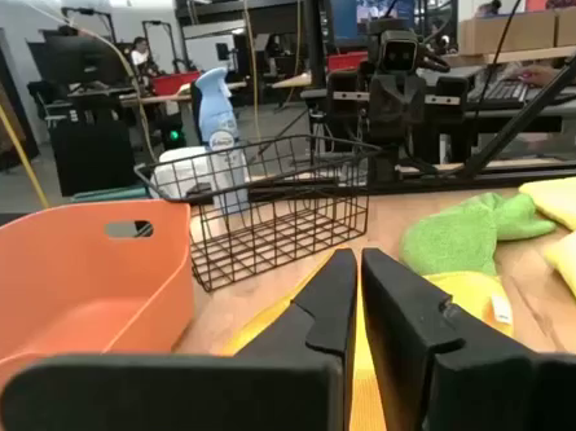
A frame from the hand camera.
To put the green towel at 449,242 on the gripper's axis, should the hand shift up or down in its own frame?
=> down
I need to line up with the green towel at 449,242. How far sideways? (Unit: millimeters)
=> 135 mm to the right
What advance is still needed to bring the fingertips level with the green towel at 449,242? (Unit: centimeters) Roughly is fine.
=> roughly 33 cm
